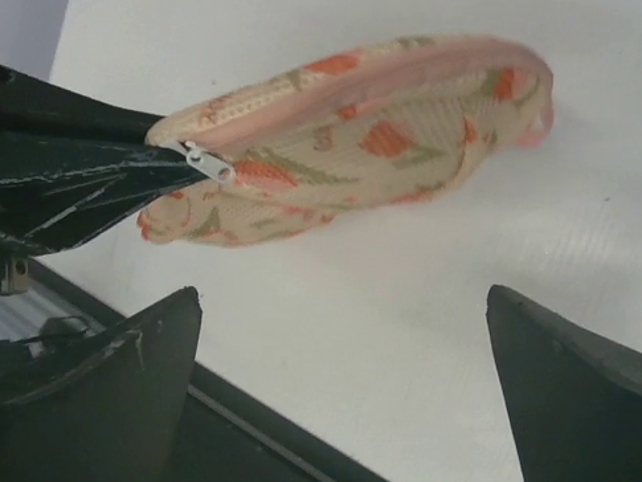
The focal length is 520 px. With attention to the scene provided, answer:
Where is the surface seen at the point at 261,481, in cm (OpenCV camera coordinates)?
(-5.4, 21.9, 47.2)

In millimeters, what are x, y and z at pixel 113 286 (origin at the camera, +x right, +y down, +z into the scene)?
(-235, 52, 596)

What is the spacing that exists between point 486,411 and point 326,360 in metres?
0.139

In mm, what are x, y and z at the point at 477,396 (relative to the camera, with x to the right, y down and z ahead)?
(115, 114, 374)

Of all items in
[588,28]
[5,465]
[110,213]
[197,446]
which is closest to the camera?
[5,465]

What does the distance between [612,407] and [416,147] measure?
5.69 inches

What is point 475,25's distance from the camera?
389 mm

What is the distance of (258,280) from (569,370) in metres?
0.407

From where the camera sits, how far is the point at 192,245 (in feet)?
1.748

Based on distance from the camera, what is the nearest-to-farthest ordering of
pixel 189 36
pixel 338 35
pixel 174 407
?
pixel 174 407, pixel 338 35, pixel 189 36

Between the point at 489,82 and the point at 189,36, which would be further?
the point at 189,36

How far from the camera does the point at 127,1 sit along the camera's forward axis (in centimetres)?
60.9

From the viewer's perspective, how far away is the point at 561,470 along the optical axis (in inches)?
3.81

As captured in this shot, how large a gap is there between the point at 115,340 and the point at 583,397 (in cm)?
8.8

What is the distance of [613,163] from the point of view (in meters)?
0.334

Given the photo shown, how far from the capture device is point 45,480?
0.076 meters

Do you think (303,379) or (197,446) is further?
(197,446)

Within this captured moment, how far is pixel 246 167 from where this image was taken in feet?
0.669

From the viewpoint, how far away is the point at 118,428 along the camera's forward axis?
0.098 meters

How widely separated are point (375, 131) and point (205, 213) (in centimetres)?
12.5

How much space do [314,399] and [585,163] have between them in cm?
28.6

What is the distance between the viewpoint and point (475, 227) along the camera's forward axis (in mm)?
381

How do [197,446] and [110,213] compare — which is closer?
[110,213]
